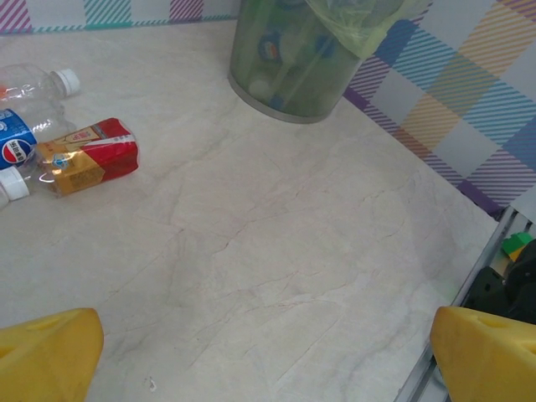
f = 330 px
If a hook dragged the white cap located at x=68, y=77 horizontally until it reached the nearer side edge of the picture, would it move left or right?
Left.
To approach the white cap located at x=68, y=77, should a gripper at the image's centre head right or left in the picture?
Left.
